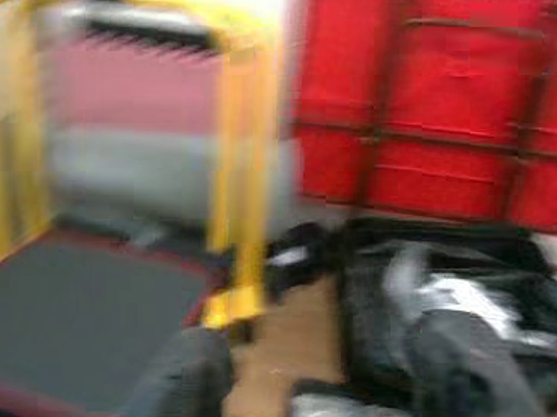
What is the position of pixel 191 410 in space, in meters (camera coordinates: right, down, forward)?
(-0.011, 0.025, 0.075)

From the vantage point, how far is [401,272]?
4.108 feet

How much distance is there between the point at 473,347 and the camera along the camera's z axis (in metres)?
0.082

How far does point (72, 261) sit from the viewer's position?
830 mm

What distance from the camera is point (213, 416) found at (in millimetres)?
80

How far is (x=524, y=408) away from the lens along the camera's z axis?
0.074 meters

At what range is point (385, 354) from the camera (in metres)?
1.082

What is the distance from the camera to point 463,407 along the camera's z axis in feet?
0.248

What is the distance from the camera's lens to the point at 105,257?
2.772 feet

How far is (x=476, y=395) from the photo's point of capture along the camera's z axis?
0.244 feet

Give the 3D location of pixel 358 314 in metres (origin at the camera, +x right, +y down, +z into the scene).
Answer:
(0.153, 0.201, 1.153)
